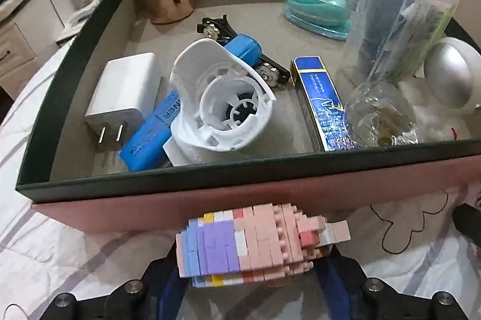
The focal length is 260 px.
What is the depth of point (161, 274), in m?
0.087
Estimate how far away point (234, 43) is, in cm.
13.7
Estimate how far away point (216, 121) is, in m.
0.109
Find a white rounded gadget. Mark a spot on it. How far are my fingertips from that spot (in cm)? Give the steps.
Where the fingertips would meet: pixel (250, 237), depth ≈ 13.1 cm
White rounded gadget: pixel (228, 101), depth ≈ 11.1 cm
Ahead = object depth − fingertip depth = 11.1 − 13.1 = -2.0 cm
Right of the fingertips ≈ -1.0 cm
Down from the fingertips ≈ -6.6 cm
Total distance = √(ahead² + right² + down²) = √((-2.0)² + (-1.0)² + (-6.6)²) = 7.0 cm
